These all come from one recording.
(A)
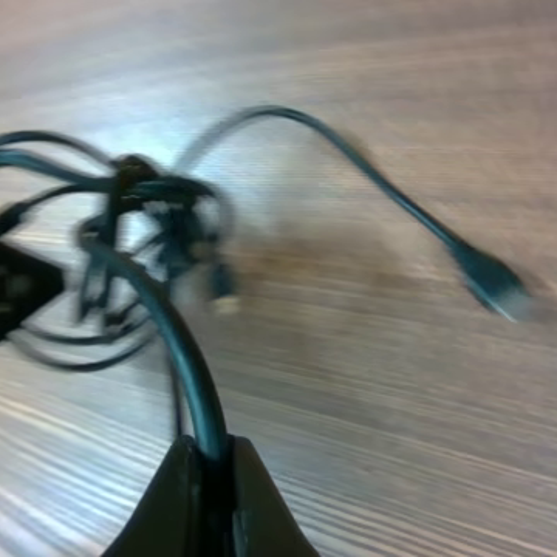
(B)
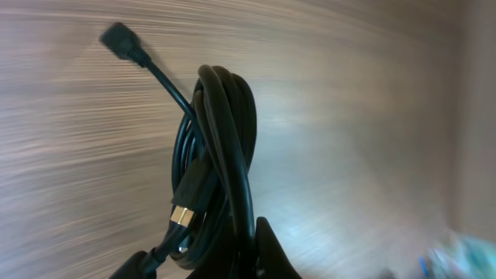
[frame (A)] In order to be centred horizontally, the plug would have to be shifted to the left.
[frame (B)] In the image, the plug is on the left.
